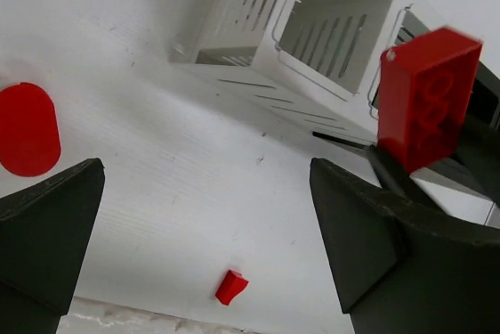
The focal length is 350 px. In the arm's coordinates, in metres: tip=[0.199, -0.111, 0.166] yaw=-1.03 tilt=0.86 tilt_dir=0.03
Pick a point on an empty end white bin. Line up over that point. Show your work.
Empty end white bin: pixel (304, 7)
Spot straight below the gripper: (115, 120)
Gap right in the picture ≈ 0.160 m
Gap up in the picture ≈ 0.094 m
Picture right, in the arm's axes = (cos(yaw), sin(yaw)) = (cos(-1.03), sin(-1.03)) = (0.515, -0.857)
Picture up, in the arm's axes = (-sin(yaw), cos(yaw)) = (0.857, 0.515)
Move = gap right · picture right + gap up · picture up = 0.160 · (0.515, -0.857) + 0.094 · (0.857, 0.515) = (0.163, -0.089) m
Target = tip + move = (0.199, -0.111) + (0.163, -0.089) = (0.362, -0.200) m
Distance to move = √(0.163² + (-0.089)²) = 0.186 m
Lined up to begin with (within 0.02 m)? 0.186 ≥ 0.02, so no
